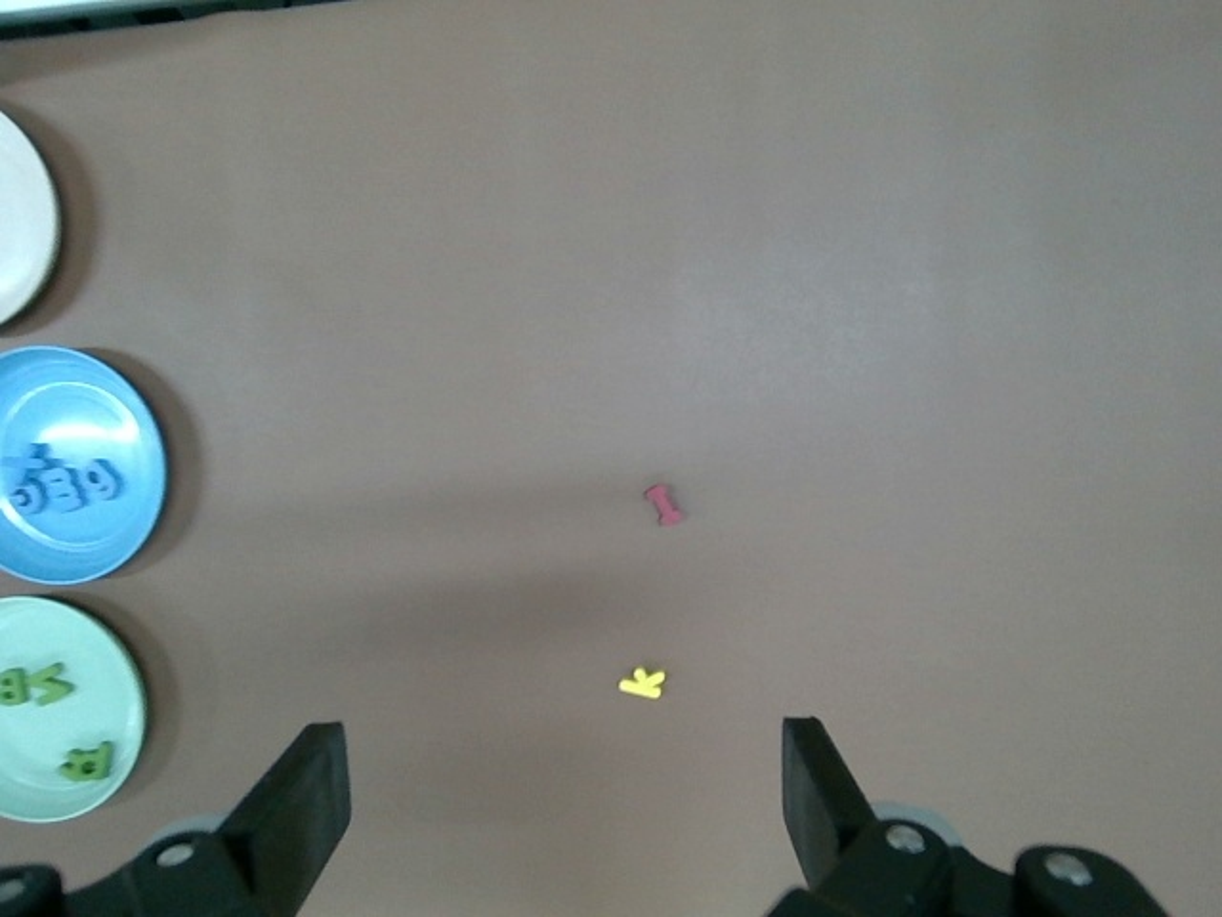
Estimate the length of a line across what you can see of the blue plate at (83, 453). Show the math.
True size ≈ 19.0 cm
Edges: (83, 354), (83, 581)
Apparent size = 581 − 354 = 227 px
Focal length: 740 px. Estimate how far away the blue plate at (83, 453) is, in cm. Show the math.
Distance = focal length × true size ÷ apparent size = 740 × 19.0 ÷ 227 = 61.9 cm
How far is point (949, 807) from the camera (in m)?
0.587
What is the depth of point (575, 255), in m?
0.574
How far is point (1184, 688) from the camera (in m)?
0.562
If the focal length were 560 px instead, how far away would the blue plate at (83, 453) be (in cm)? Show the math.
Distance = focal length × true size ÷ apparent size = 560 × 19.0 ÷ 227 = 46.9 cm
